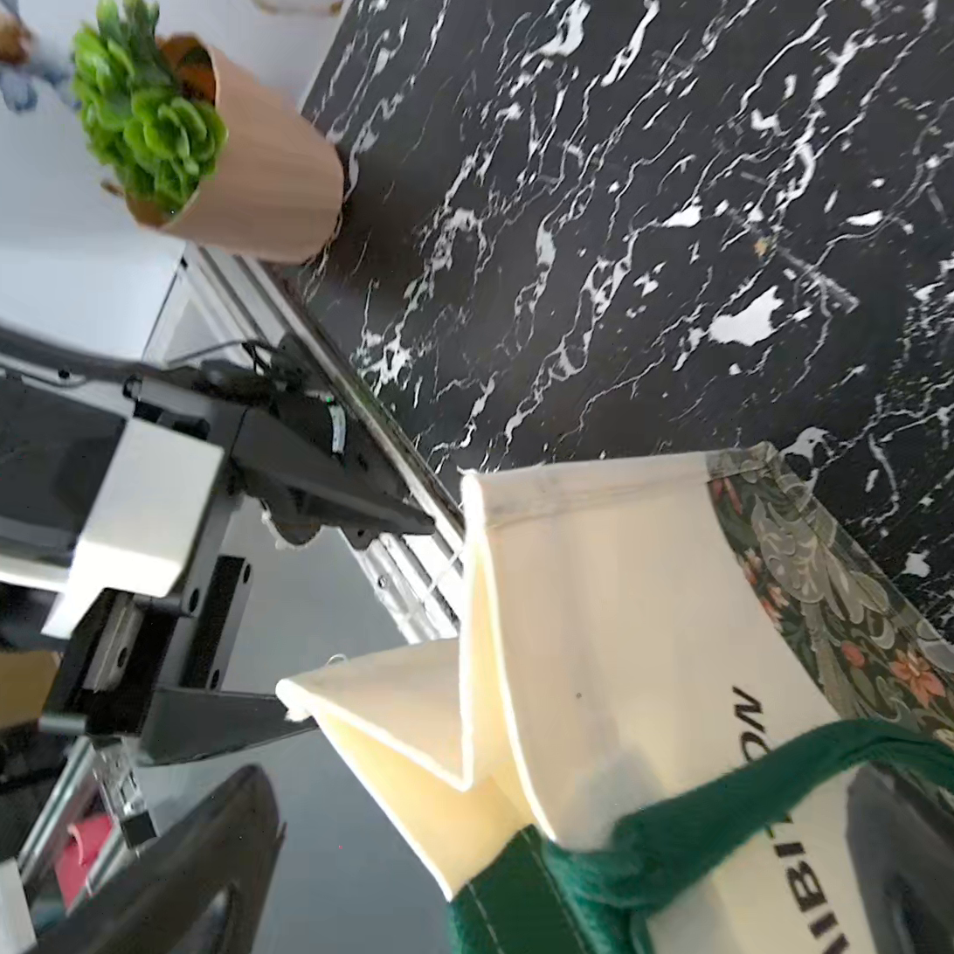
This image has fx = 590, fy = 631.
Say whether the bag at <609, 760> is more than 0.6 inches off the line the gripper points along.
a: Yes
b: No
a: Yes

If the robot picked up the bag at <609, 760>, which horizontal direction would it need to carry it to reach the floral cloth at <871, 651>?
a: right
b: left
a: right

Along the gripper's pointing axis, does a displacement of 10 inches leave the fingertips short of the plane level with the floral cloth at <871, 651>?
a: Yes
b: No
b: No

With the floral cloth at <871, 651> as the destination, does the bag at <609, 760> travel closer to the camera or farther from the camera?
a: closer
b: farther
b: farther

